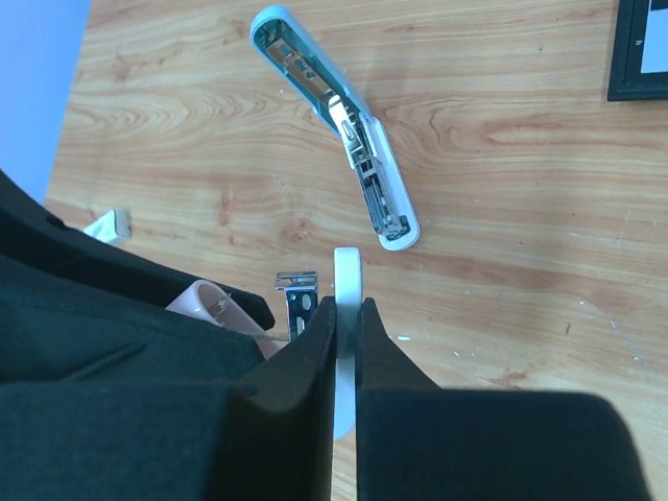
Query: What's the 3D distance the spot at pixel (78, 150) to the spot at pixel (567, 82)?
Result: 54.7 centimeters.
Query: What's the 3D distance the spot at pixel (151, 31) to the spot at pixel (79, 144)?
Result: 16.4 centimeters.
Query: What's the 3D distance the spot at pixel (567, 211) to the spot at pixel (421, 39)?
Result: 17.2 centimeters.
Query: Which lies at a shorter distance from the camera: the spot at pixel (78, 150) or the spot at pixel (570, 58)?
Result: The spot at pixel (570, 58).
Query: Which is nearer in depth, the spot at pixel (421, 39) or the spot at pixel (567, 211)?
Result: The spot at pixel (567, 211).
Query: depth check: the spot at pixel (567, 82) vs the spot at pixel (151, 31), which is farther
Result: The spot at pixel (151, 31).
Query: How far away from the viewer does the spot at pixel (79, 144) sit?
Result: 57.1 centimeters.
